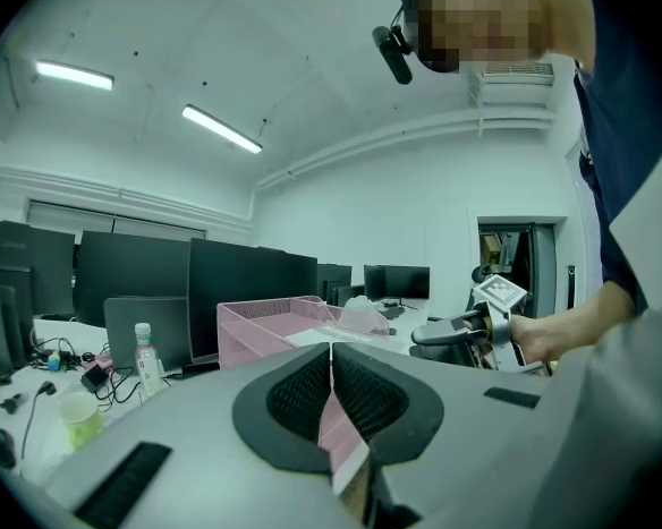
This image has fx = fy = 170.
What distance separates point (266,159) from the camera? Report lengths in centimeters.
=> 284.0 cm
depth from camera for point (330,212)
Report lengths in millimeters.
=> 2570 mm
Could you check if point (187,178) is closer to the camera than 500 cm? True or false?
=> True
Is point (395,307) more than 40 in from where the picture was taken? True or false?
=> True
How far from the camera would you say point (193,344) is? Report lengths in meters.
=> 0.322 m
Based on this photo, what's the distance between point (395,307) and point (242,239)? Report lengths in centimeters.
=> 322.6 cm
